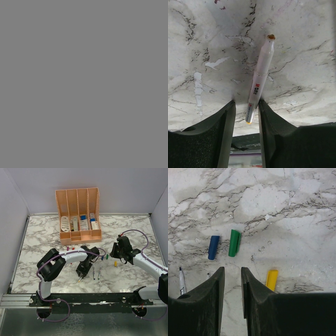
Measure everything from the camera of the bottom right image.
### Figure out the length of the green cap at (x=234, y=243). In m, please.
0.041

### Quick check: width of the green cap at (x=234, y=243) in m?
0.015

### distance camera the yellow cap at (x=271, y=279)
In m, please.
0.204

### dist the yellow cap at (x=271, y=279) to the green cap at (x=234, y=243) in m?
0.078

